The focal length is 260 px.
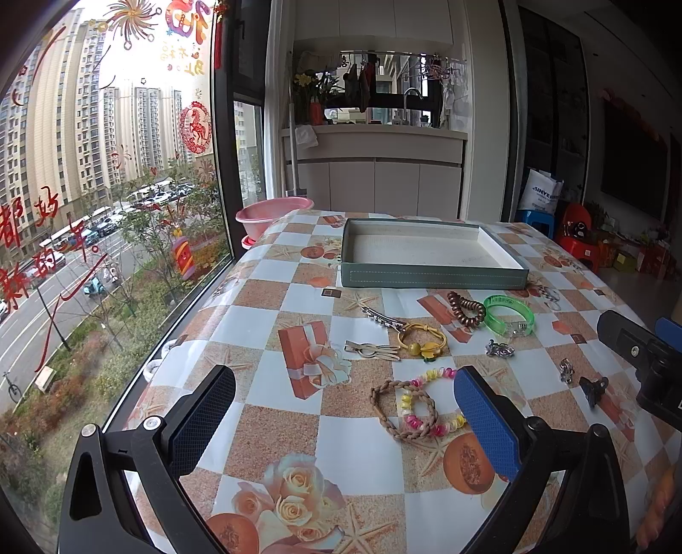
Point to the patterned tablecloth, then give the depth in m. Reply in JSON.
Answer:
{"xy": [277, 426], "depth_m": 0.178}

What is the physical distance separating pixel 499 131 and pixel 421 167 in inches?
22.83

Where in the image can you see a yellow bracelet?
(421, 339)

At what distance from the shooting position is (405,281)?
35.1cm

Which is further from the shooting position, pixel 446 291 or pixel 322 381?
pixel 446 291

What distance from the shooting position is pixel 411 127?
135.0 centimetres

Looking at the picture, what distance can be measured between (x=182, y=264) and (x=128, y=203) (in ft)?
1.215

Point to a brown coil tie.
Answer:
[465, 309]

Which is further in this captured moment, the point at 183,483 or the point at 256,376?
the point at 256,376

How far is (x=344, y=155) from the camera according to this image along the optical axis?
149.1 centimetres

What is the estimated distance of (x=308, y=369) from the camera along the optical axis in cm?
23.5

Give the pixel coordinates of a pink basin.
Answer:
[273,217]

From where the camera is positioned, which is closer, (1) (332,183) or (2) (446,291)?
(2) (446,291)

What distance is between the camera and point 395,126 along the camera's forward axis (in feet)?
4.449

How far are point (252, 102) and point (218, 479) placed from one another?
67.65 inches

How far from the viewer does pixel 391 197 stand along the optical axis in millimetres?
1621

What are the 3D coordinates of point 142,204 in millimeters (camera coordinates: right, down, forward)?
(-684, -296, 665)

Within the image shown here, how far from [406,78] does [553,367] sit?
2.276m

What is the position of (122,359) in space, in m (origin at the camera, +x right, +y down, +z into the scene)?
(-0.750, 0.232, 0.634)

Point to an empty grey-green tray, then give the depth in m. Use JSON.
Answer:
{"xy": [431, 277], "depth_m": 0.344}

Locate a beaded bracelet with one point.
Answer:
[404, 410]

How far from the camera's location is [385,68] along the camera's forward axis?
1.553 m

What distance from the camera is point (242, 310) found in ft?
0.986
